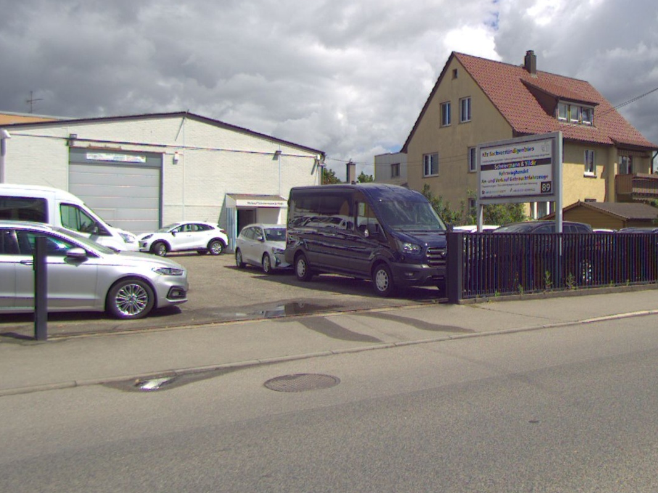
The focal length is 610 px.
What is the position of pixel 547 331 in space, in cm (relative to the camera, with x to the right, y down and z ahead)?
(326, 122, 880)

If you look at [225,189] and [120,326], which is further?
[225,189]

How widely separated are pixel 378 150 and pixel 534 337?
233ft

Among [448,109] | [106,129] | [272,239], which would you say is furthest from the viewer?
[448,109]

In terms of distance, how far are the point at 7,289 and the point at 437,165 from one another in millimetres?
28703

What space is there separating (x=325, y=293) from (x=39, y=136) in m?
19.8

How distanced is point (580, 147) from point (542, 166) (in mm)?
21459

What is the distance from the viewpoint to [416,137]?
3712cm

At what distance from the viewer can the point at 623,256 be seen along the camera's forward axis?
48.3ft

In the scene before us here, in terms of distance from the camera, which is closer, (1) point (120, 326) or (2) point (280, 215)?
(1) point (120, 326)

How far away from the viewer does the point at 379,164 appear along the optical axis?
77970mm

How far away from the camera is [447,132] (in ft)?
114

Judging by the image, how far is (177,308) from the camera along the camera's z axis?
413 inches

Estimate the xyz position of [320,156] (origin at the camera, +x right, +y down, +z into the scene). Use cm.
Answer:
(-40, -481, 3377)

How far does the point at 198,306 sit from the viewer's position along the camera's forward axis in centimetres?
1079

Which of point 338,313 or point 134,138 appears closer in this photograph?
point 338,313

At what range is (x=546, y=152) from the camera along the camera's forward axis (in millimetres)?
14012

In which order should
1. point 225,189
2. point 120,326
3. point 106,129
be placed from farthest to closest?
point 225,189, point 106,129, point 120,326

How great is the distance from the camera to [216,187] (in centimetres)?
3092

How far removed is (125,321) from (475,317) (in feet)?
17.8

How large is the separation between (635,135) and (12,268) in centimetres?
3616

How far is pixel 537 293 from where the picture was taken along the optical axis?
41.8ft

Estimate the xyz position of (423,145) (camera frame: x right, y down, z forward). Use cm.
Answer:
(581, -592, 3652)
